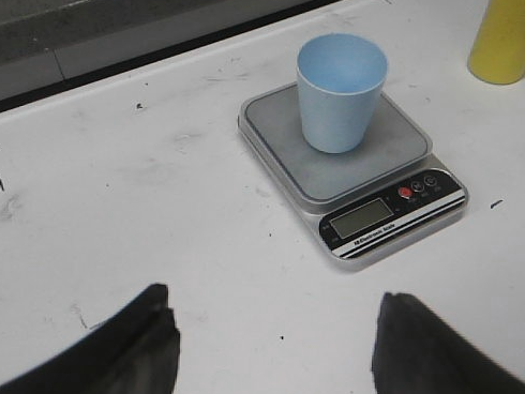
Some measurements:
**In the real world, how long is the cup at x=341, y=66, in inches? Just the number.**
3.9

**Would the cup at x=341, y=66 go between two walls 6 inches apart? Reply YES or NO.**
YES.

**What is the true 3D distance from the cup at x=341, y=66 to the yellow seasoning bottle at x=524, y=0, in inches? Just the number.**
8.0

